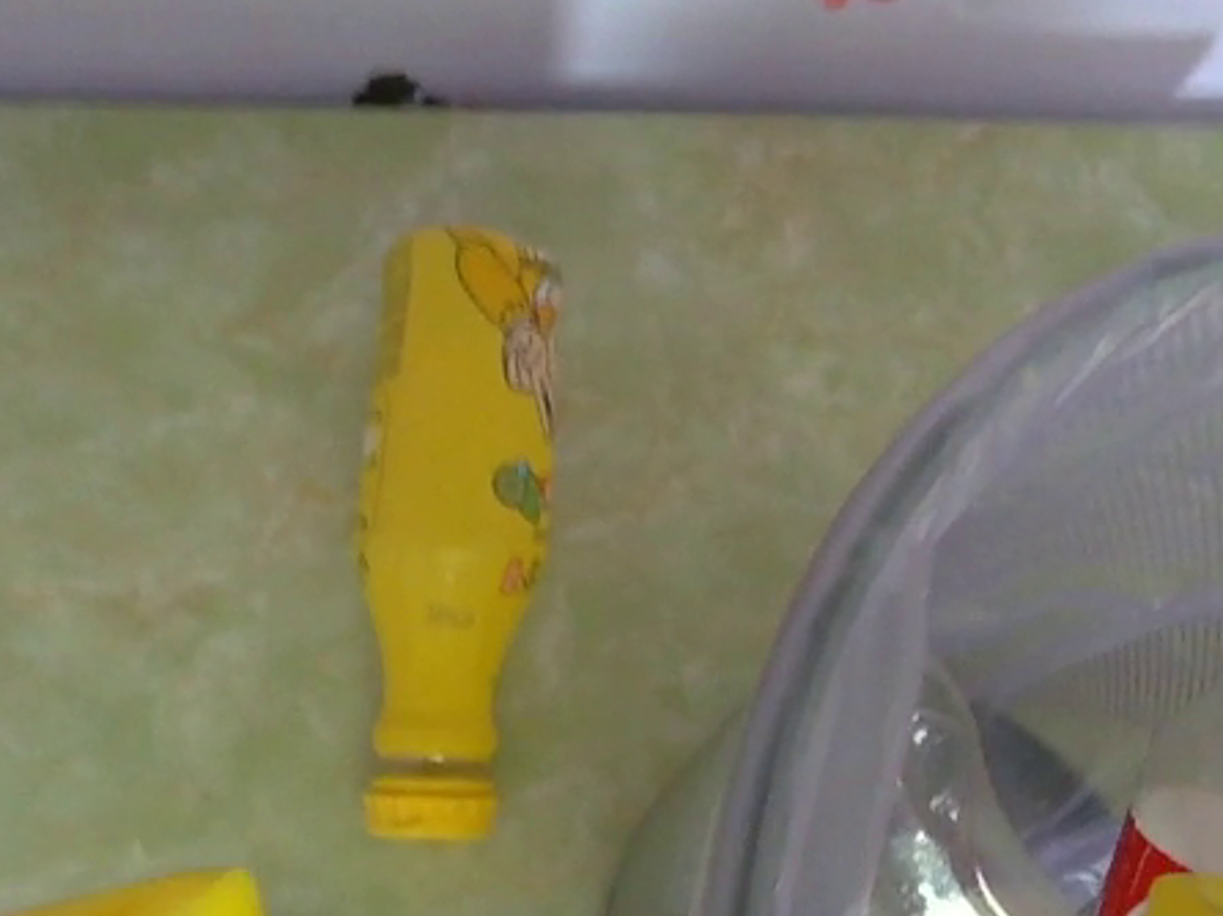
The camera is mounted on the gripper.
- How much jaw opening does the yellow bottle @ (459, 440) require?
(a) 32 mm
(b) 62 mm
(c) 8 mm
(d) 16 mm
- b
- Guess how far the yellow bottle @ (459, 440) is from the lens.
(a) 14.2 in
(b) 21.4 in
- a
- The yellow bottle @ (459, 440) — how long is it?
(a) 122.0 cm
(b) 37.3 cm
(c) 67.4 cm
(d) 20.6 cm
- d
